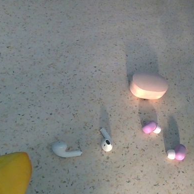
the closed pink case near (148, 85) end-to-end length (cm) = 6
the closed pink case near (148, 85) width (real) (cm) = 4
